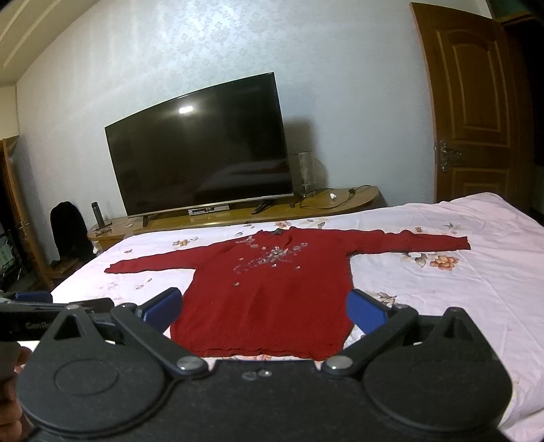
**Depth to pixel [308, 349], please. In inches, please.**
15.2

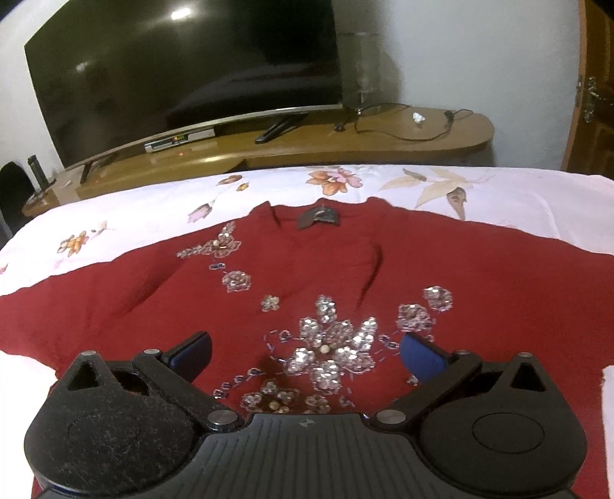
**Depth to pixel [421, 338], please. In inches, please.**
4.9

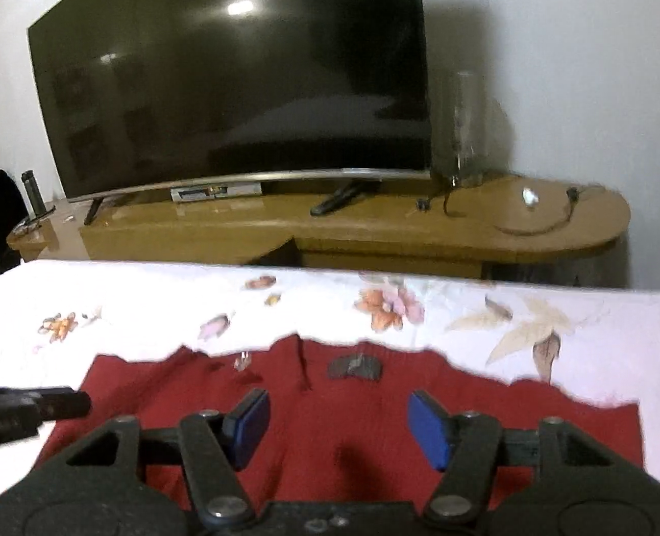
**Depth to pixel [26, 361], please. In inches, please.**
12.8

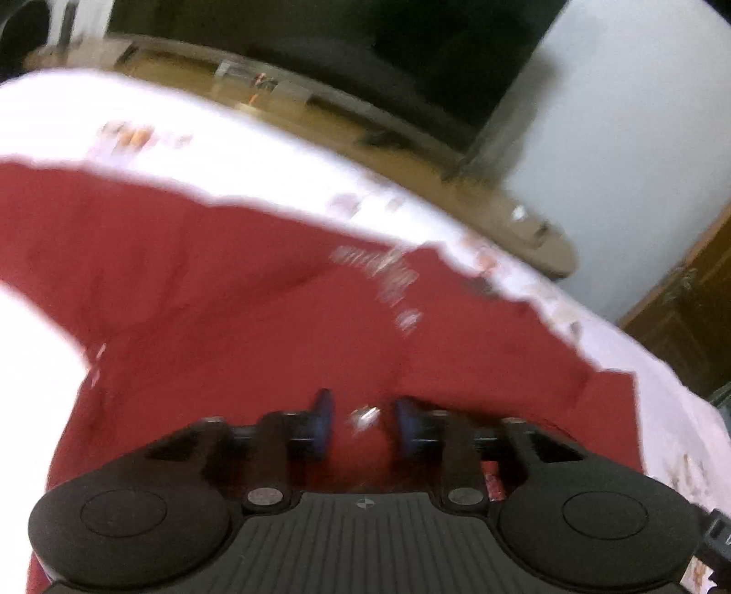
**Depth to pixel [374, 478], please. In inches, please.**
5.5

